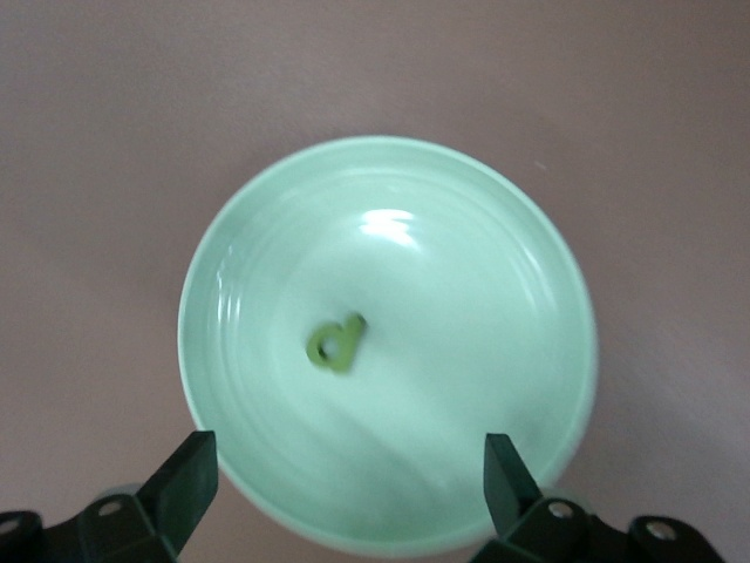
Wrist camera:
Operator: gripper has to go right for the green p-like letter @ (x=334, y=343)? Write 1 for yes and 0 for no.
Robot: 0
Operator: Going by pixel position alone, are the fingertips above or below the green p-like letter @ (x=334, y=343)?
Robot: below
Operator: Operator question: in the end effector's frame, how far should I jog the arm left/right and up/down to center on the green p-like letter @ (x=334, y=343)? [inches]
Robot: left 0.5 in, then up 1.1 in
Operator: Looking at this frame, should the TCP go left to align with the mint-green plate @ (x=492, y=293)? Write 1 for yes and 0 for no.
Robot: 0
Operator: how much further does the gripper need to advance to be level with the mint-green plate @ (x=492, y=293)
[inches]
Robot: 2.5 in
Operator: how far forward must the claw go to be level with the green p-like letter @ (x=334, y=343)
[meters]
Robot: 0.073 m
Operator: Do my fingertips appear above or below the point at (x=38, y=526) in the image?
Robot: above
